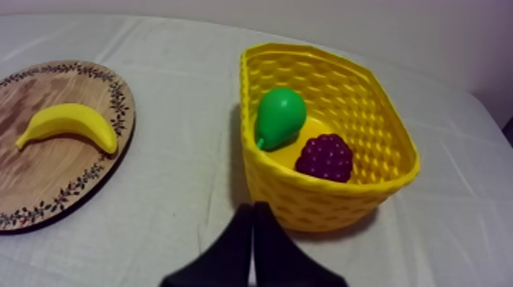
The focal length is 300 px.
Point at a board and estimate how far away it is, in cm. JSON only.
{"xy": [46, 183], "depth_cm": 25.5}
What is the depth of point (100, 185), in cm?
27.9
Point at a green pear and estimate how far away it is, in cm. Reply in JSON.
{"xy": [279, 116], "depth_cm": 34.8}
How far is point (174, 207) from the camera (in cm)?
28.6
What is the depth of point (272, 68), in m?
0.373
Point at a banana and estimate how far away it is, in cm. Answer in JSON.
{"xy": [69, 124], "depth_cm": 29.3}
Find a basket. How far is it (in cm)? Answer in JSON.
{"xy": [336, 206], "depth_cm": 23.9}
